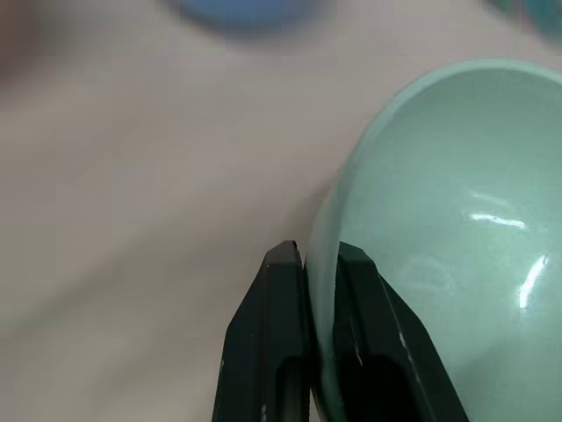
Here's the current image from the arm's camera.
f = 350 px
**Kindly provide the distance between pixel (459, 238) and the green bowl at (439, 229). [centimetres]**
About 1.1 centimeters.

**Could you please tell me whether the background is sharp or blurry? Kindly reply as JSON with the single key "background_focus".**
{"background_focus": "blurry"}

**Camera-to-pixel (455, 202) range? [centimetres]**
About 12.7 centimeters.

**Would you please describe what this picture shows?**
A black two-fingered gripper is positioned around the rim of a glossy pale green bowl above a light-coloured surface, with a few blurry objects, including a blue one, along the top edge.

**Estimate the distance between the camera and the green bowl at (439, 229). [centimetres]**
About 12.7 centimeters.

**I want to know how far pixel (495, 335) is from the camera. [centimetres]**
About 13.1 centimeters.

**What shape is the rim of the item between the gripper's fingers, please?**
The visible part of its rim is smoothly curved, like part of a circle or an oval.

